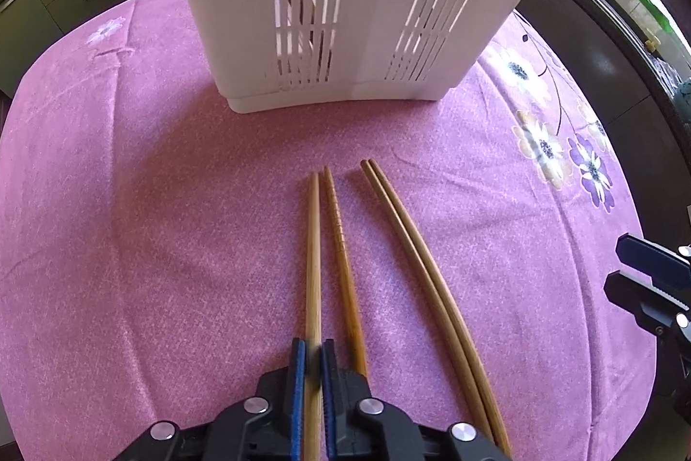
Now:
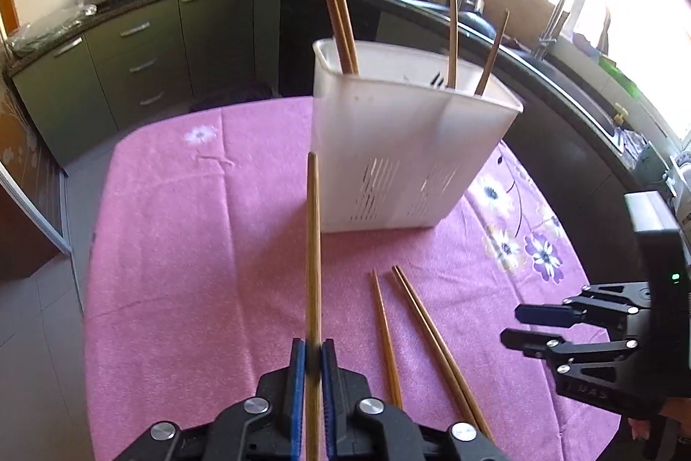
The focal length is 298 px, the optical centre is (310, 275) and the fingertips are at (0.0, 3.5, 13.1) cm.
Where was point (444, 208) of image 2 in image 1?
[455, 66]
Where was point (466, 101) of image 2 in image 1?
out of view
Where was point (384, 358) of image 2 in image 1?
[343, 327]
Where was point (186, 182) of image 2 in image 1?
[75, 90]
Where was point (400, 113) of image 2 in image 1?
out of view
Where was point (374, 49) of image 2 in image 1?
out of view
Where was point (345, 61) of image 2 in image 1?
out of view
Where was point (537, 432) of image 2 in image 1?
[566, 429]
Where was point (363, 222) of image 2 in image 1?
[308, 88]
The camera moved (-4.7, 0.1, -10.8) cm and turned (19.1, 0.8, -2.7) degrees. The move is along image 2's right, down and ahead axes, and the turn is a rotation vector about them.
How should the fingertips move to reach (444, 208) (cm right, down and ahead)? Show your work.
In image 1: (455, 66)
Lens distortion: too large to triangulate
Depth by eye ~ 25.3 cm
Right of the camera ~ 12.5 cm
Down from the camera ~ -6.3 cm
From the fingertips = (right, down, depth) - fingertips = (12.5, -6.3, 25.3) - (0.0, 3.5, 13.1) = (12.5, -9.8, 12.2) cm
If I closed now, would that point be between the fingertips? no
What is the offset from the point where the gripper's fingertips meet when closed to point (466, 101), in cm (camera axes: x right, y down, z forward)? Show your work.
In image 1: out of view, so can't triangulate
Depth by eye ~ 13.9 cm
Right of the camera ~ 9.4 cm
Down from the camera ~ -10.6 cm
From the fingertips = (right, down, depth) - fingertips = (9.4, -10.6, 13.9) - (0.0, 3.5, 13.1) = (9.4, -14.1, 0.8) cm
If I closed now, would that point be between the fingertips? no
